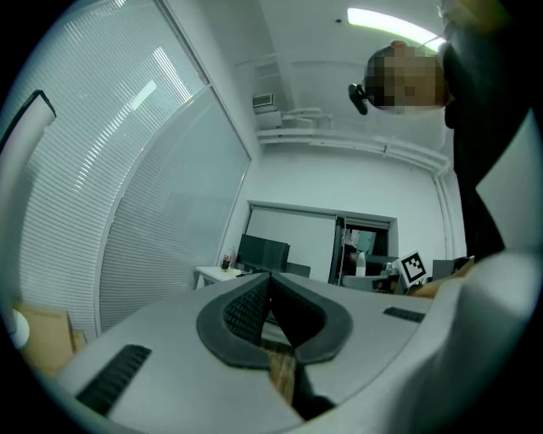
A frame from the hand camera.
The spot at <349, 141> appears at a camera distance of 60 inches.
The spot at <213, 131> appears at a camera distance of 42 inches.
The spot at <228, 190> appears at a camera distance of 58 inches.
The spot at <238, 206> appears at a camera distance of 67 inches.
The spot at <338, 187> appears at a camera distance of 63 inches.
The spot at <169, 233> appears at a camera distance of 33 inches.
